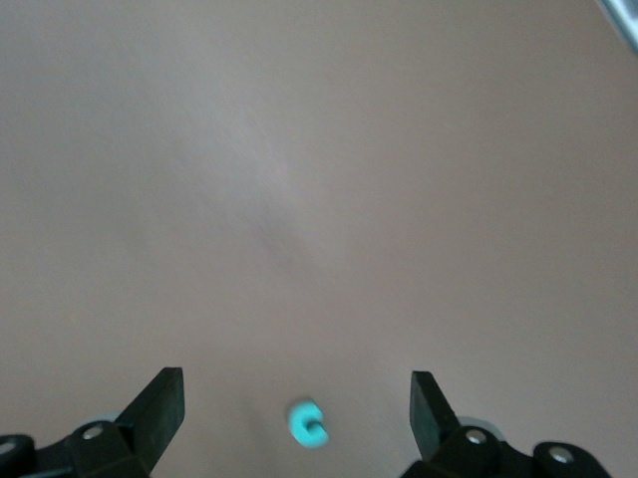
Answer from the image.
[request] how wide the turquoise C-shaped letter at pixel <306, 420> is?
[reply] Around 2.3 centimetres, I'd say.
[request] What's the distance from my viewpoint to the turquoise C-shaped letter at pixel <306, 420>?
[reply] Maybe 26.0 centimetres.
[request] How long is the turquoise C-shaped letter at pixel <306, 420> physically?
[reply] I'd say 3.3 centimetres.
